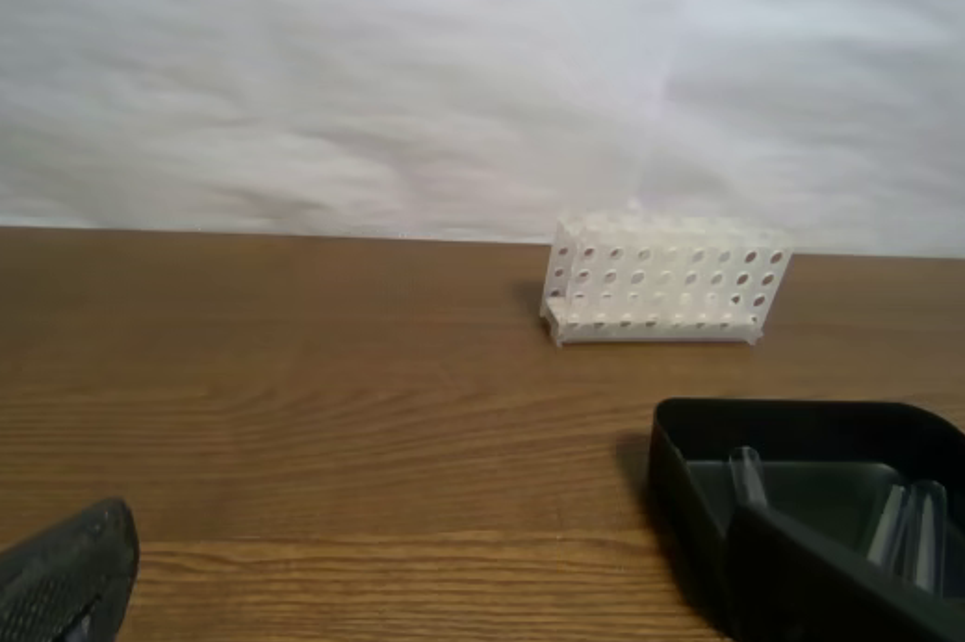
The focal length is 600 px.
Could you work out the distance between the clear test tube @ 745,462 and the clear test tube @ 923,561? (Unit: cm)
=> Between the clear test tube @ 745,462 and the clear test tube @ 923,561, the distance is 9.3 centimeters.
